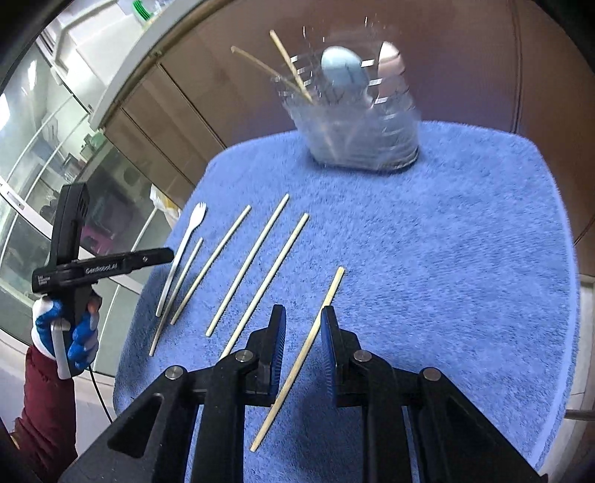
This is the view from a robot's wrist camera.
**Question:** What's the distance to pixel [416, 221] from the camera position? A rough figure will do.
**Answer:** Its depth is about 8 in.

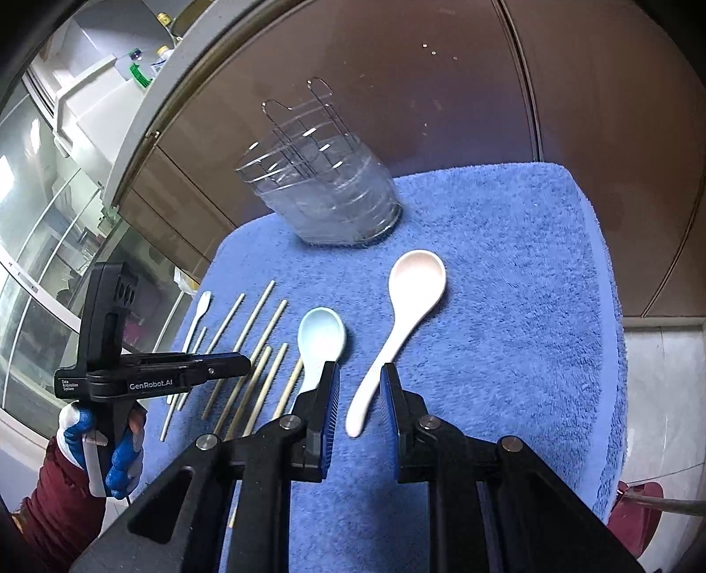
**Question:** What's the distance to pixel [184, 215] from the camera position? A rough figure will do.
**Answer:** Its depth is about 21 in.

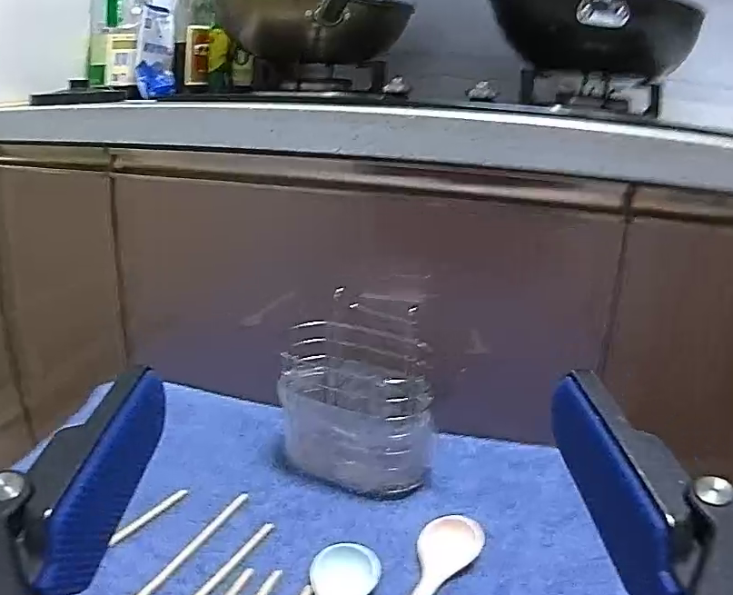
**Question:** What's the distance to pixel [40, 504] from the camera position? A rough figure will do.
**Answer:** Its depth is about 3 in.

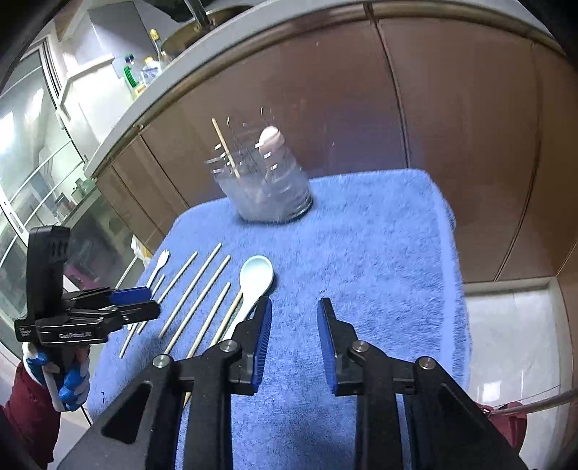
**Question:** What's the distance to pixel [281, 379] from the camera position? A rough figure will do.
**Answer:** Its depth is about 7 in.

